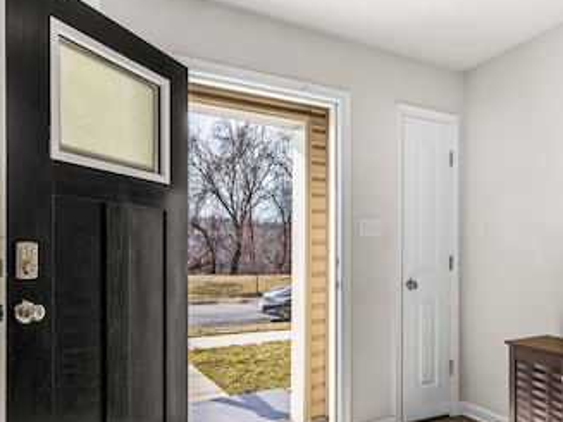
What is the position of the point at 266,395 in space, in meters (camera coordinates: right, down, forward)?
(-0.12, 1.58, 4.13)

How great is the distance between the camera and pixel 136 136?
242 cm

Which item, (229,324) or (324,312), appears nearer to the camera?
(324,312)

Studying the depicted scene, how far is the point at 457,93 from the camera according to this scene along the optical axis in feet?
11.5

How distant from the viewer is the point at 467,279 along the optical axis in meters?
3.32

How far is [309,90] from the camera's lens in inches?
120

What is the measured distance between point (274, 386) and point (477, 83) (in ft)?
9.90

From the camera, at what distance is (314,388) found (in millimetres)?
3165

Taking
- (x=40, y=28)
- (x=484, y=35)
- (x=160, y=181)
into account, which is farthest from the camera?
(x=484, y=35)

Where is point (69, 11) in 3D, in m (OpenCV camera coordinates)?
(-0.74, -0.71, 2.09)

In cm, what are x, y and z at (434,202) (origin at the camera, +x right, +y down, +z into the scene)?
(109, -6, 335)

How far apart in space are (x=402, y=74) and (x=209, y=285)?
2874mm

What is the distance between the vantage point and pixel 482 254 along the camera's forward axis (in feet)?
10.5

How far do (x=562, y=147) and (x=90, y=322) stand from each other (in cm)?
258

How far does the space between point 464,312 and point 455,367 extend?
1.34ft

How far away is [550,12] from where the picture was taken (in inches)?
104

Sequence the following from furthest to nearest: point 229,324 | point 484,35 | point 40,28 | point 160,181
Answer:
point 229,324
point 484,35
point 160,181
point 40,28

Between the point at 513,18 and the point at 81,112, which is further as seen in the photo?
the point at 513,18

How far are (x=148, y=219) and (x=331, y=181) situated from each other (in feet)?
3.86

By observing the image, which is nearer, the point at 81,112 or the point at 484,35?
the point at 81,112

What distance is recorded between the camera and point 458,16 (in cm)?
279

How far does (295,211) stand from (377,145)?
735 mm

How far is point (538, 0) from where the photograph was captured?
8.36 feet
